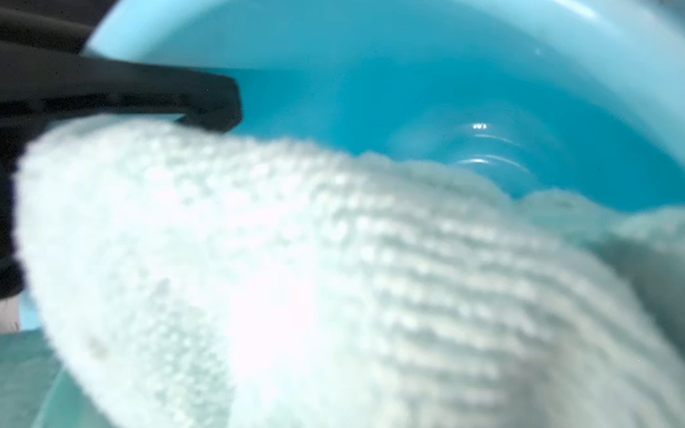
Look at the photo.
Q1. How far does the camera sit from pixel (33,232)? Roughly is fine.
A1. 7 cm

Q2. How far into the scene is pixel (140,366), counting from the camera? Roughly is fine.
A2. 7 cm

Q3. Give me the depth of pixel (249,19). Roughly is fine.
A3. 10 cm

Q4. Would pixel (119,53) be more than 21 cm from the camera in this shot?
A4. no

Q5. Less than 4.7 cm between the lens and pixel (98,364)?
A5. no

